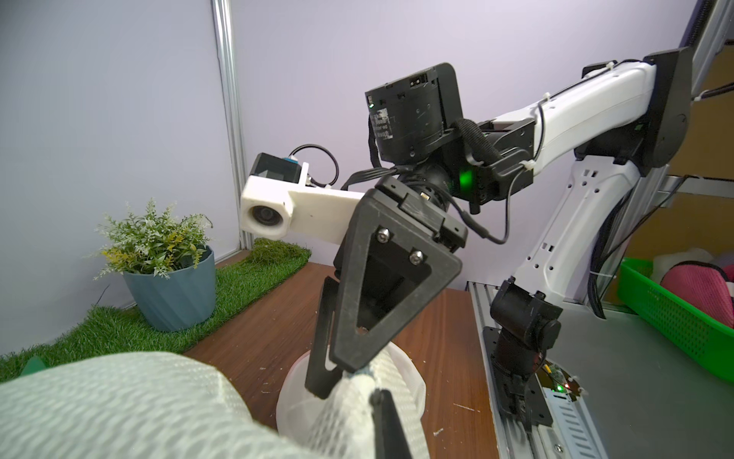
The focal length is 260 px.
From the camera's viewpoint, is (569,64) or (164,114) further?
(164,114)

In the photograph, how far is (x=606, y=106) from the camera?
10.71 inches

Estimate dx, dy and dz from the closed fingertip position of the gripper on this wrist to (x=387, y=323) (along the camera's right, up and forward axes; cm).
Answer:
(0.9, 1.9, 2.3)

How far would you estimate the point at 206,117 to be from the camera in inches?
25.08

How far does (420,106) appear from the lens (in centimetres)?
19.1

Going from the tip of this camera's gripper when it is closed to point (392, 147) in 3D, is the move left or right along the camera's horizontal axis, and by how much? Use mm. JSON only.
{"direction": "right", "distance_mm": 20}

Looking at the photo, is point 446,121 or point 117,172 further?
point 117,172

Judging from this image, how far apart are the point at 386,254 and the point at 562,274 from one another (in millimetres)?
348

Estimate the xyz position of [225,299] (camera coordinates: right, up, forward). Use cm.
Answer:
(-30.3, -10.0, 55.0)

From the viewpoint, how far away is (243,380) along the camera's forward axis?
0.395m

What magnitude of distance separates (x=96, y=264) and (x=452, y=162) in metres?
0.641

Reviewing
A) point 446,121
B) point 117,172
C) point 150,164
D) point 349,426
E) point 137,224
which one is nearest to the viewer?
point 349,426

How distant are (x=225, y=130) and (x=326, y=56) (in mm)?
327

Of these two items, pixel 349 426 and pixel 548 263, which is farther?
pixel 548 263

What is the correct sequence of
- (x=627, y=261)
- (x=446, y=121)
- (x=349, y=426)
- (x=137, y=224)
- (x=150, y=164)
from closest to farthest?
(x=349, y=426), (x=446, y=121), (x=137, y=224), (x=150, y=164), (x=627, y=261)

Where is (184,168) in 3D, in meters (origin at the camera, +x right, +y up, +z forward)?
(-0.431, 0.178, 0.607)

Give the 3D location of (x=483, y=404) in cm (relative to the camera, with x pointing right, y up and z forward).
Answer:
(17.2, -21.5, 38.4)

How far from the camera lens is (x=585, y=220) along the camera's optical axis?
345 mm

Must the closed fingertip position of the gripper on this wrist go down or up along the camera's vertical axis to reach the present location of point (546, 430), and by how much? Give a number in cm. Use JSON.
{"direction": "down", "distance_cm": 18.0}

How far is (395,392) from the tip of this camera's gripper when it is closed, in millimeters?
11

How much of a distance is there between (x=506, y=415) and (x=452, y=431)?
88 mm

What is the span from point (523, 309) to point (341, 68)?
0.595m

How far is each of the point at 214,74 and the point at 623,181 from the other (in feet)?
2.726

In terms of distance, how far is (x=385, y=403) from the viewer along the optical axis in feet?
0.272

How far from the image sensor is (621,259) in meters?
0.562

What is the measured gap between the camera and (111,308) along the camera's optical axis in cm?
47.5

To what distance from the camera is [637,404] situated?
1.300 ft
